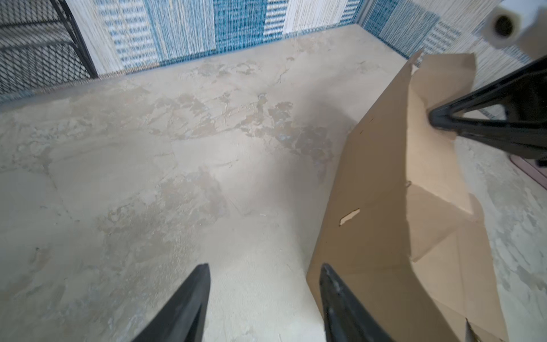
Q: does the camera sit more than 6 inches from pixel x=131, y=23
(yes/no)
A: yes
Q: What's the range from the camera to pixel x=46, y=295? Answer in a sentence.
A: The camera is 7.2 inches from pixel x=46, y=295.
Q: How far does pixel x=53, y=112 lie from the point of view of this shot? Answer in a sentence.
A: Its depth is about 11.1 inches.
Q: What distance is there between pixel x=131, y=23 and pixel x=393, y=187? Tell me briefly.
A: Close to 17.2 inches.
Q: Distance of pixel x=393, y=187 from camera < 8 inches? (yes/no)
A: yes
